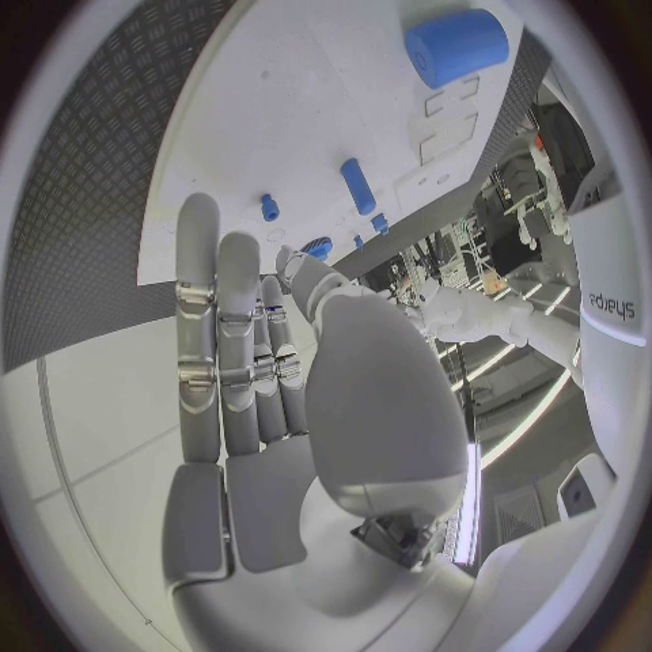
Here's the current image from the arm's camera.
Could you estimate how far the surface at <222, 178> is from the camera in cm?
10.2 cm
depth check: the surface at <480, 266> vs the surface at <442, 154>, which is farther
The surface at <480, 266>
Is the distance from the camera to the surface at <234, 139> smaller than the distance from the camera to the surface at <433, 171>?
Yes
What distance separates the surface at <326, 224> from the camera in cm?
25.5 cm
In this photo, does the surface at <329, 165> lie less than 7.4 cm from the point the shot was taken from?
No
How far are the surface at <480, 266> and the surface at <433, 171> from each other in cm?
324.6 cm
